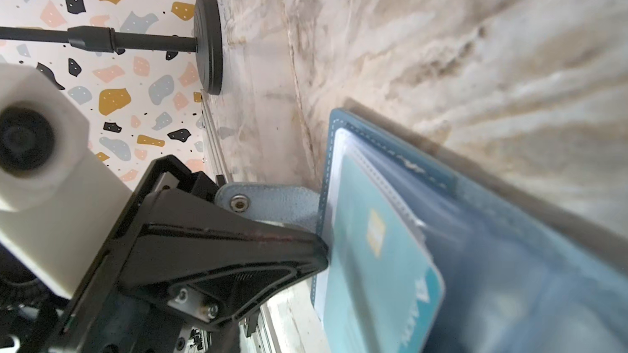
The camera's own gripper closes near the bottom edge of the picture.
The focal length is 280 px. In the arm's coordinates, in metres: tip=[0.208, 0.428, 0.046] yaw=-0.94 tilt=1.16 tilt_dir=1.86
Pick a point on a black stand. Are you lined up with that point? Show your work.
Black stand: at (88, 38)
Where the gripper would land if lowered straight down: (347, 323)
Gap right in the image ≈ -0.313 m
Gap up in the image ≈ 0.153 m
Image right, in the arm's axes = (cos(yaw), sin(yaw)) = (cos(-0.94), sin(-0.94)) = (0.590, -0.808)
Image up, in the arm's axes = (-sin(yaw), cos(yaw)) = (0.808, 0.590)
Move = gap right · image right + gap up · image up = -0.313 · (0.590, -0.808) + 0.153 · (0.808, 0.590) = (-0.061, 0.343) m
Goal = tip + move = (0.208, 0.428) + (-0.061, 0.343) = (0.147, 0.771) m
Distance to move = √((-0.061)² + 0.343²) = 0.348 m
Lined up (within 0.02 m)? 0.348 ≥ 0.02, so no
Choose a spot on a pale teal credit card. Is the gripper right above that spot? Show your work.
Pale teal credit card: at (373, 239)
Where the gripper would land if lowered straight down: (347, 323)
Gap right in the image ≈ 0.016 m
Gap up in the image ≈ 0.035 m
Image right, in the arm's axes = (cos(yaw), sin(yaw)) = (cos(-0.94), sin(-0.94)) = (0.590, -0.808)
Image up, in the arm's axes = (-sin(yaw), cos(yaw)) = (0.808, 0.590)
Move = gap right · image right + gap up · image up = 0.016 · (0.590, -0.808) + 0.035 · (0.808, 0.590) = (0.038, 0.008) m
Goal = tip + move = (0.208, 0.428) + (0.038, 0.008) = (0.246, 0.436) m
Distance to move = √(0.038² + 0.008²) = 0.039 m
Lined up (within 0.02 m)? 0.039 ≥ 0.02, so no
